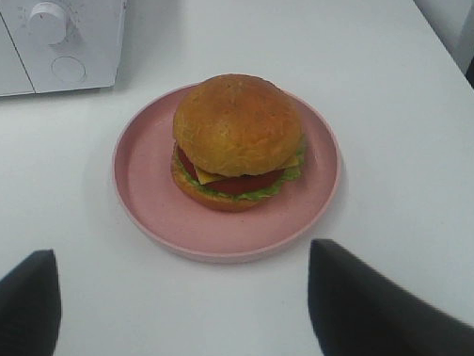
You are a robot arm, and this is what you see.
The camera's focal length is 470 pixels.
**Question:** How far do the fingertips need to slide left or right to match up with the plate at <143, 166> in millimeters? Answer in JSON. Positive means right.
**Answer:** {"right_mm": -25}

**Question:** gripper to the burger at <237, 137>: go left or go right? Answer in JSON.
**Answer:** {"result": "right"}

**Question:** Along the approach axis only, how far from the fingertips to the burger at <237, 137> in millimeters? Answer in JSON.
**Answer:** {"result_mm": 236}

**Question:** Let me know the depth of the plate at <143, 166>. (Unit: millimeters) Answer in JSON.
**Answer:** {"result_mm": 461}

